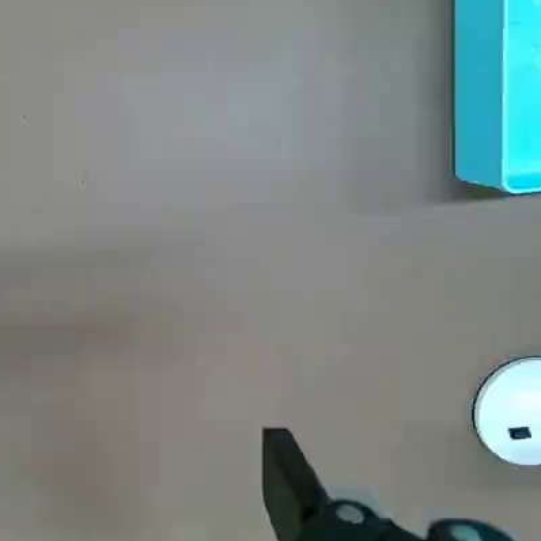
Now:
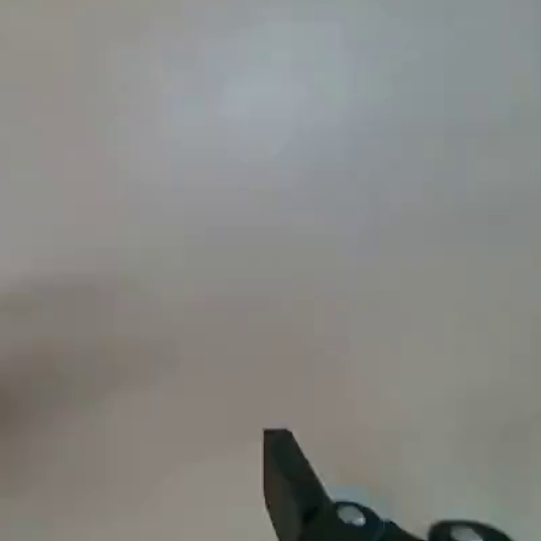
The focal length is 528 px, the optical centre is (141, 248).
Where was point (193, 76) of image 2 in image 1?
[3, 101]
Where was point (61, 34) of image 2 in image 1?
out of view
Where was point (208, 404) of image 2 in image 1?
out of view
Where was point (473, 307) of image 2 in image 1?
[236, 363]
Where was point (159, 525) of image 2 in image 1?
out of view
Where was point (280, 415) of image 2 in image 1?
[45, 425]
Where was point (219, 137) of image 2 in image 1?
[20, 162]
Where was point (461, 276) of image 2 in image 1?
[229, 332]
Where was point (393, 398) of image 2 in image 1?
[150, 431]
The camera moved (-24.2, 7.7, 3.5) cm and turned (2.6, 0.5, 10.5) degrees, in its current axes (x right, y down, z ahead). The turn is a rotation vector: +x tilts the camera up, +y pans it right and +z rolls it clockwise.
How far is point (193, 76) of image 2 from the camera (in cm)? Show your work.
Same point in image 1: (3, 101)
Lens distortion: small
Corrected for the turn = (3, 101) rotated by (-2.6, -0.5, -10.5) degrees = (-23, 154)
Parallax in x = -23 - 193 = -216 px
Pixels from centre = -23 - 141 = -164 px
Depth = (focal length * move right - pixels from centre * move ahead) / parallax = (528 * (-24.2) - (-164) * 3.5) / (-216) = (-12777.6 - (-574)) / (-216) = -12203.6 / (-216) = 56.5 cm
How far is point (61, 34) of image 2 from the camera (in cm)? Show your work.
Same point in image 1: out of view, so can't triangulate
Estimated depth ~ 55.9 cm
